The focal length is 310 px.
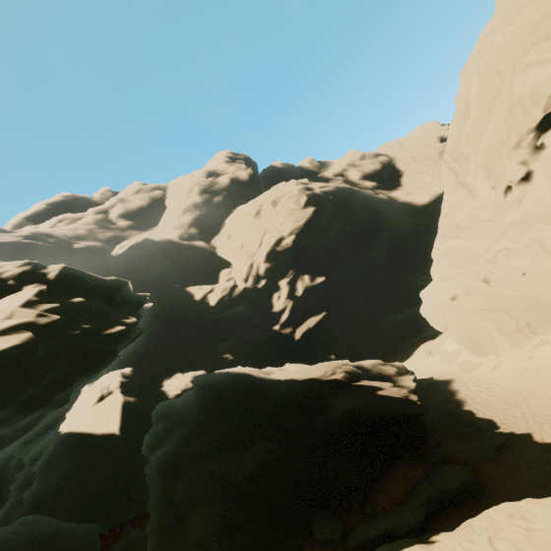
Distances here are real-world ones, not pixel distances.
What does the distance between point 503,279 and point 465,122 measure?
13700 mm

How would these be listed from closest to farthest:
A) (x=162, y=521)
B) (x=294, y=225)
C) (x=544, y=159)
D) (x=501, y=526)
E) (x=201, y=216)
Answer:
(x=501, y=526) < (x=162, y=521) < (x=544, y=159) < (x=294, y=225) < (x=201, y=216)

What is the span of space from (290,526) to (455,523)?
7.51 meters

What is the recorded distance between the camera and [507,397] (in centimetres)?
1978

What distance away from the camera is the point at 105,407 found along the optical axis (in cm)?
3648

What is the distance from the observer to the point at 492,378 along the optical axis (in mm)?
22951

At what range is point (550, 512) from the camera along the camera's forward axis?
6043 mm

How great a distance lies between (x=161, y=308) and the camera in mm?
57455

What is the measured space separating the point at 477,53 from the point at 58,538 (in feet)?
163

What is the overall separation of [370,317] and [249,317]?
21.7 metres

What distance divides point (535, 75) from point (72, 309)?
29.2 metres

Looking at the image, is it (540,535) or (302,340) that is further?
(302,340)

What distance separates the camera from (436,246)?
33.3 metres

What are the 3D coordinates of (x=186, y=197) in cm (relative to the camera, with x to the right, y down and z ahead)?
(-2199, -1908, 7770)

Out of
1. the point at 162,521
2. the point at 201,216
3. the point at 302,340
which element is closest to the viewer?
the point at 162,521

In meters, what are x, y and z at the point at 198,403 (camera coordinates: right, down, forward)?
(-5.18, 8.60, 20.53)

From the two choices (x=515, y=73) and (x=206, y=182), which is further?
(x=206, y=182)

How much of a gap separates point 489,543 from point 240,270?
5466 cm

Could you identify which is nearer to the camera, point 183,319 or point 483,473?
point 483,473

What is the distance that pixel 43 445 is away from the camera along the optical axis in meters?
27.0

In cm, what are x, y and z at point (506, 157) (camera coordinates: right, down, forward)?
(1672, -852, 2364)

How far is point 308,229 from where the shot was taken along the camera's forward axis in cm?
5903

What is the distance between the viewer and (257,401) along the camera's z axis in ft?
65.1
